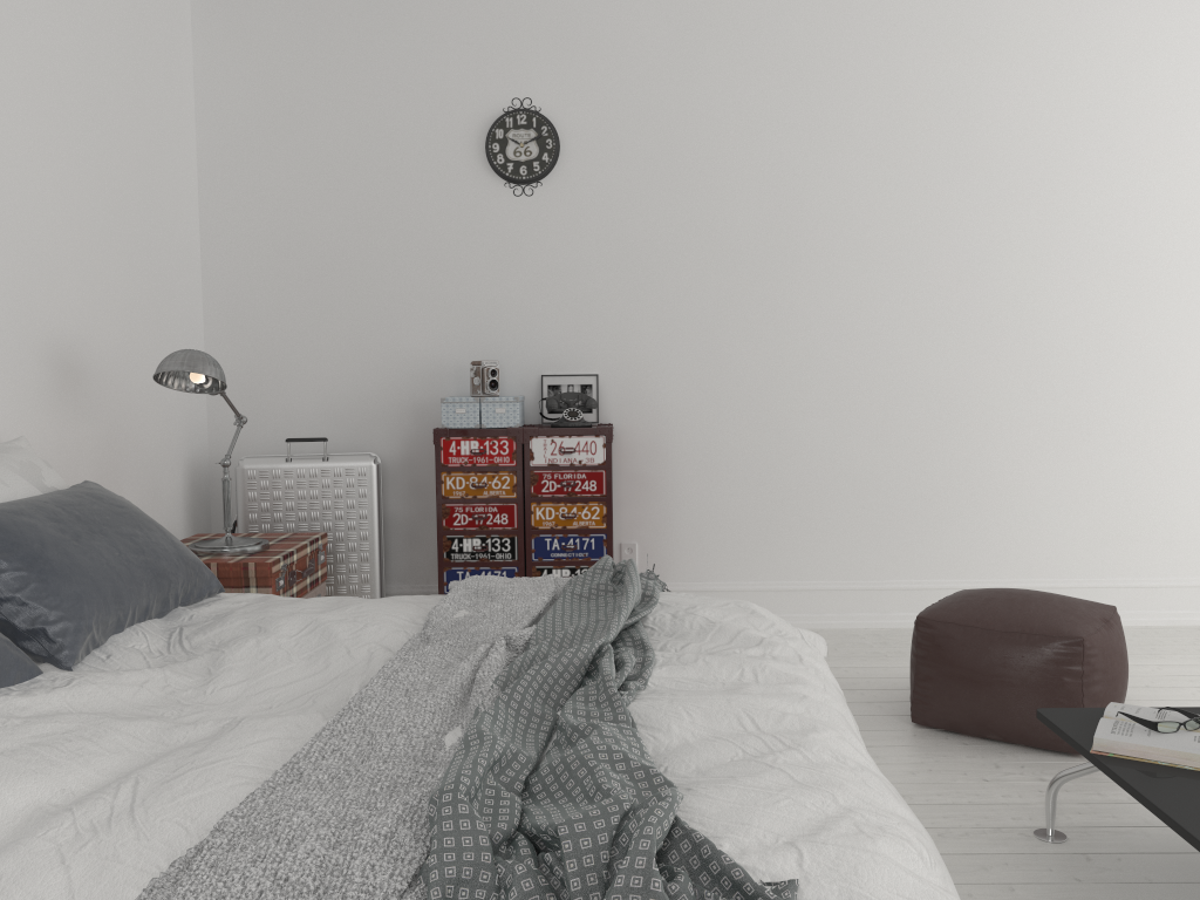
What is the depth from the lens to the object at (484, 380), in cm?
449.1
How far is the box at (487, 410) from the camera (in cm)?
449.8
